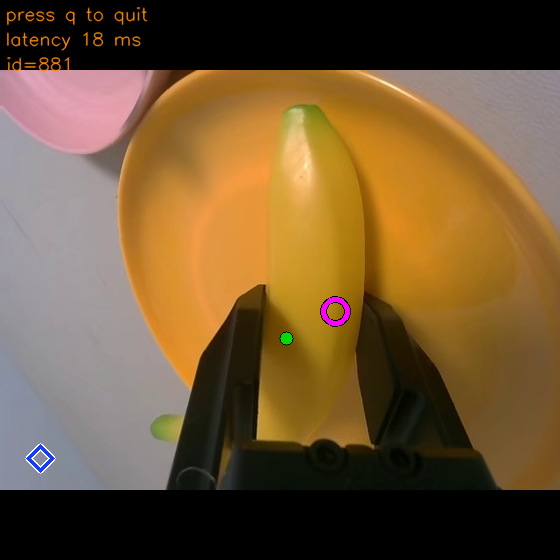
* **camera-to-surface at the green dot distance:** 11 centimeters.
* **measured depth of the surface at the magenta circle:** 10 centimeters.
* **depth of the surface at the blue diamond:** 47 centimeters.
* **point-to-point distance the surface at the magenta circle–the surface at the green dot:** 2 centimeters.
